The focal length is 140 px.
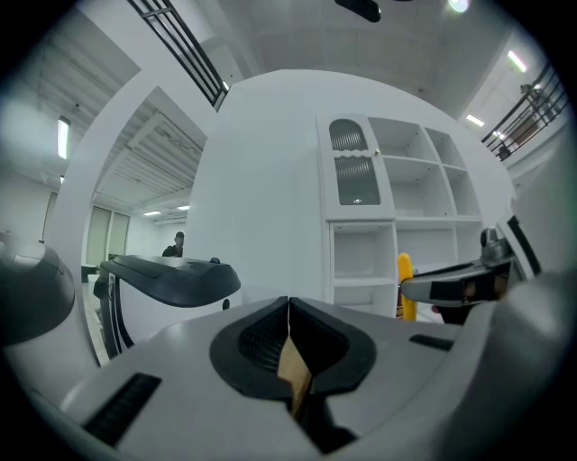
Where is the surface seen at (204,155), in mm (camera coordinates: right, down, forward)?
(-884, -794, 1216)

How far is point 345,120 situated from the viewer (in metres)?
0.609

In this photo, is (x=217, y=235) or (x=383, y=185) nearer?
(x=383, y=185)

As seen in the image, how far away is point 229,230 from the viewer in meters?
0.954

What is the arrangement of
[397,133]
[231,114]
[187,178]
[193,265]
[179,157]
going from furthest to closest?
[187,178]
[179,157]
[231,114]
[397,133]
[193,265]

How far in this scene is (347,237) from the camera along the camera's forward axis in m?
0.743

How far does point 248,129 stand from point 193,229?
1076 mm

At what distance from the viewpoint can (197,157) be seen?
6.041ft

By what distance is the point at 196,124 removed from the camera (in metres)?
1.055

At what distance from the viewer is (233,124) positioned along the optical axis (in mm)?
1210

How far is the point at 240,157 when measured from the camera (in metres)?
1.070

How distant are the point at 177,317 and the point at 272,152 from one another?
1.136 metres

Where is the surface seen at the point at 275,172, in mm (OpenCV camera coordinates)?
(-86, -420, 953)

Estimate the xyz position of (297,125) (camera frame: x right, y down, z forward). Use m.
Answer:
(0.085, -0.894, 1.001)

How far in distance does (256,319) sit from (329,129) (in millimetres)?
846

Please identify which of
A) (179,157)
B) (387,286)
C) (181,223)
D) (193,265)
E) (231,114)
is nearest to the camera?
(193,265)

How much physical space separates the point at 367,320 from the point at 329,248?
485mm

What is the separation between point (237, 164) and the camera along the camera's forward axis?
1059mm

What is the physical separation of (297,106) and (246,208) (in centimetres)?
111.8

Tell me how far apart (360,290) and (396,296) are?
0.251 m

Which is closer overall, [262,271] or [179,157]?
[262,271]

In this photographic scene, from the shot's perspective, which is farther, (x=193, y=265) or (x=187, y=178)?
(x=187, y=178)

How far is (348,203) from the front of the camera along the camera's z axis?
1.744ft
